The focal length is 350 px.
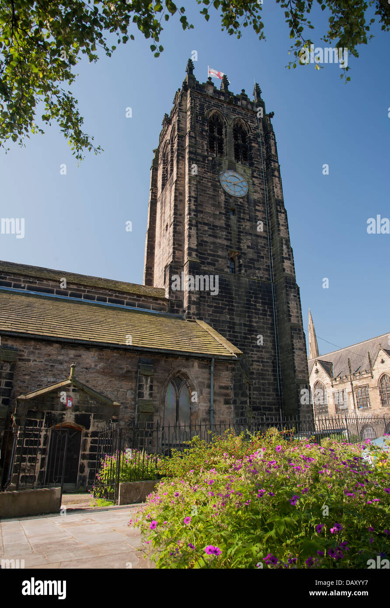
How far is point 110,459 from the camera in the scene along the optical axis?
30.2ft

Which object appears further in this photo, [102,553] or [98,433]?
[98,433]

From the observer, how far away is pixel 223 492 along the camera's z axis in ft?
12.7

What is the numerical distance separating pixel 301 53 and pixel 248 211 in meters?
16.3

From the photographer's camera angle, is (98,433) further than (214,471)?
Yes

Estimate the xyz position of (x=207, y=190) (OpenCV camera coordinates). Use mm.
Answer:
(792, -6966, 21641)

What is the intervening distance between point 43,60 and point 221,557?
26.3 ft

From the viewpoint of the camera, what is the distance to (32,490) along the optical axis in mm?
7430

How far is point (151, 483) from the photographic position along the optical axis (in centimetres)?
859

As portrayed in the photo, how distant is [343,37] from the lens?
5.93 metres

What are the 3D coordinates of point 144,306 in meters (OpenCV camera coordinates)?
(-2.72, 0.15, 18.97)

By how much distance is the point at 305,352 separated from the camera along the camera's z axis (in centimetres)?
1916

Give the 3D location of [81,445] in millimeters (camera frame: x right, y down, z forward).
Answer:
(-3359, 4191, 10477)

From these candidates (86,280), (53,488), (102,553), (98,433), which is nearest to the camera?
(102,553)

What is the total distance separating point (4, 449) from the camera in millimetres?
10227

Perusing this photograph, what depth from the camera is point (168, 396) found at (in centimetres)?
1405

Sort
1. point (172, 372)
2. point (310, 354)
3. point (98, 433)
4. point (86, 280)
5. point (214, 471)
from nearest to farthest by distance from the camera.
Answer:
point (214, 471) < point (98, 433) < point (172, 372) < point (86, 280) < point (310, 354)

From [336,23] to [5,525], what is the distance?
10.4 metres

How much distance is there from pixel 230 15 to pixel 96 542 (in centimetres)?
862

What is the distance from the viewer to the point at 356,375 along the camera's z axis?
135 feet

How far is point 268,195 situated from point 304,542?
23.0 metres

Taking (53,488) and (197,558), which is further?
(53,488)

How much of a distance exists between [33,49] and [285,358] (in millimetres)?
17185
